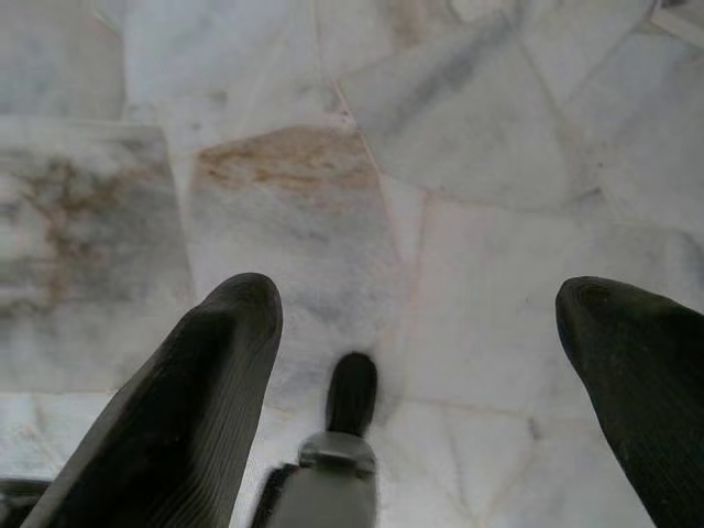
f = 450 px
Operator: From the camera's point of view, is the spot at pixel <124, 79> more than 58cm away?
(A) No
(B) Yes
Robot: (B) Yes
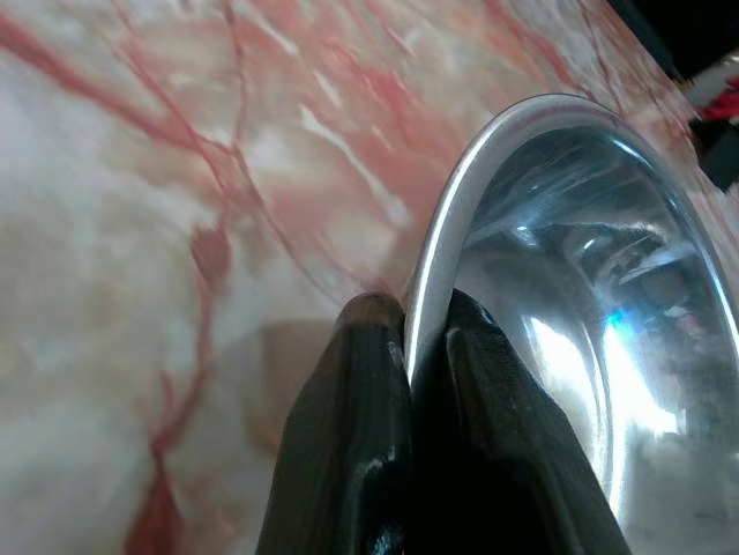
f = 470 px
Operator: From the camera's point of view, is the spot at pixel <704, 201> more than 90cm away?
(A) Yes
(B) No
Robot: (B) No
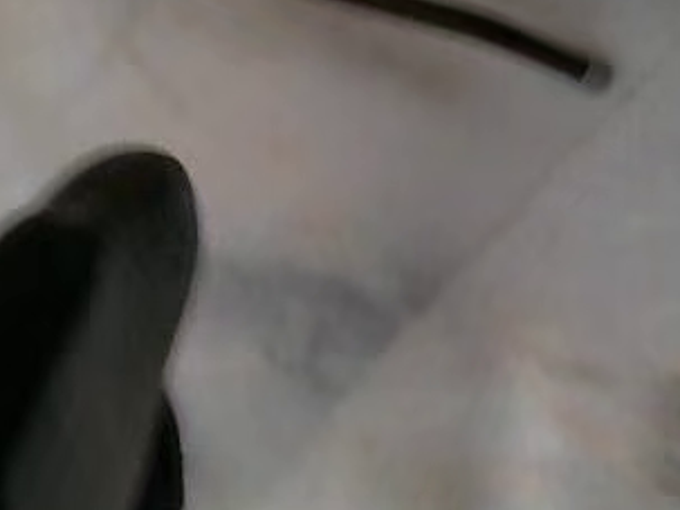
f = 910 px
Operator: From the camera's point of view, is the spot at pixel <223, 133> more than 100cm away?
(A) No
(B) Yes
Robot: (A) No
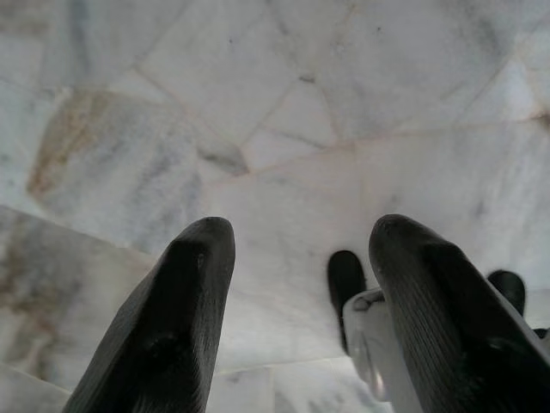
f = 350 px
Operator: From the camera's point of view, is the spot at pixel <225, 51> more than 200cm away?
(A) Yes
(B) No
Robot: (B) No
